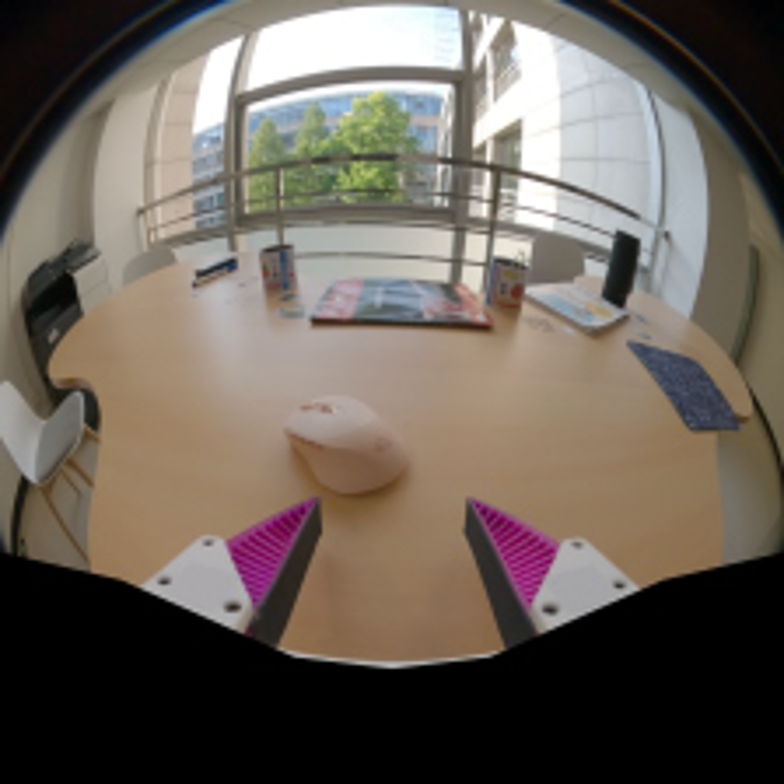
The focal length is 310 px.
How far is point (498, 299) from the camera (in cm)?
50.5
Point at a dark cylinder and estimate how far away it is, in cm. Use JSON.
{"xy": [621, 267], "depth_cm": 58.1}
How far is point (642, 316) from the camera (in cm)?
60.4
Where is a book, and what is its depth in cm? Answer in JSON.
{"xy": [348, 299], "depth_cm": 49.9}
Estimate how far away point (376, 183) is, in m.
1.516
